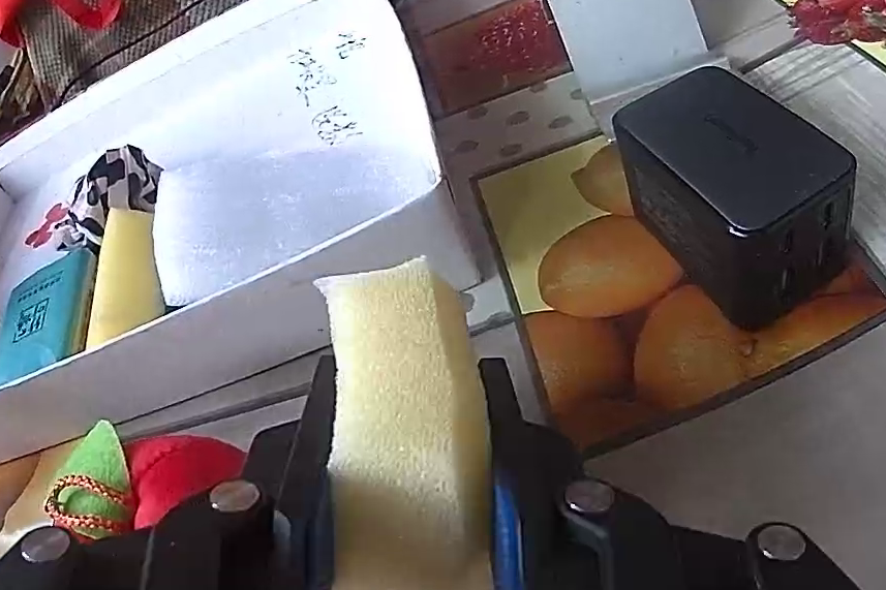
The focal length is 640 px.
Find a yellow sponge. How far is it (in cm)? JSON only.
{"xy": [409, 431], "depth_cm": 8.3}
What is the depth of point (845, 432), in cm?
11.2
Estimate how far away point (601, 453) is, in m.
0.136
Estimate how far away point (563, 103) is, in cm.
24.7
